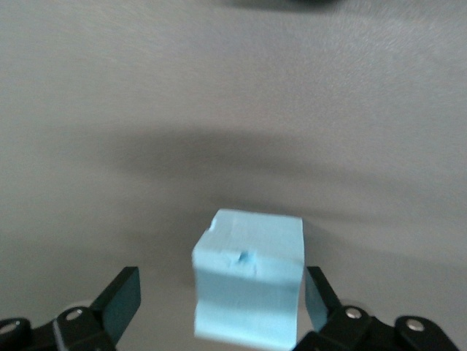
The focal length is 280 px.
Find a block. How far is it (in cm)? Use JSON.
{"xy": [249, 259], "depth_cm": 14.6}
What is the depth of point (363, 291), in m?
0.21
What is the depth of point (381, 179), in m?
0.18
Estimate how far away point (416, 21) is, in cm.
15.9
